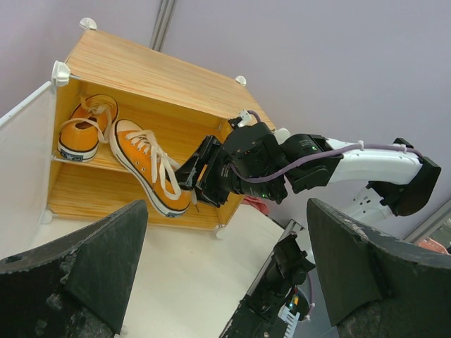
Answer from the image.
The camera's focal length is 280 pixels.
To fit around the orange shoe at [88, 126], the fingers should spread 7.8 centimetres.
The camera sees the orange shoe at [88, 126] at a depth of 50.0 centimetres.
